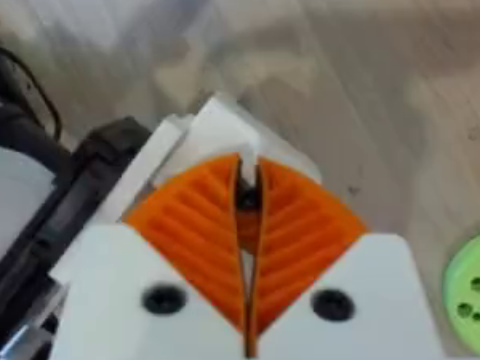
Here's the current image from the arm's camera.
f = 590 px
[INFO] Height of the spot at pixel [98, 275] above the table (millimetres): 295
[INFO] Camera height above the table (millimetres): 383
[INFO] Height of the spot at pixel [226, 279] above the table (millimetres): 289
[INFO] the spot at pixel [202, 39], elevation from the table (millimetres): 0
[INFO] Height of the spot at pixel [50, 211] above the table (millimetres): 201
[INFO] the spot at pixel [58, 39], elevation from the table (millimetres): 0
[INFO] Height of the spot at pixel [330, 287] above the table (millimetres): 291
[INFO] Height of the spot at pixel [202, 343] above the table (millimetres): 306
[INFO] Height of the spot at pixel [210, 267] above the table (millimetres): 286
